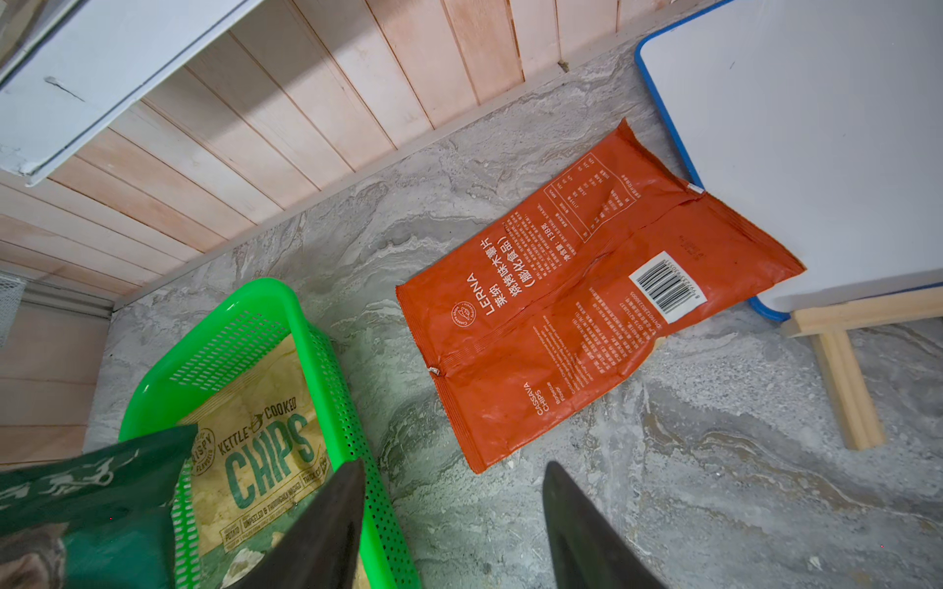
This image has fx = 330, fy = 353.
Does the green basket at column 253, row 320 lie more than 0.8 m away from the gripper's fingertips in a direct line? no
So in this shot, is the orange-red chips bag at column 620, row 256 right or left of the smooth whiteboard at column 797, row 91? left
hey, in this photo is the orange-red chips bag at column 620, row 256 on the left or right side of the dark green bag at column 86, row 526? right
Looking at the frame, which way is the smooth whiteboard at column 797, row 91 from the dark green bag at column 86, row 526, up or down? up
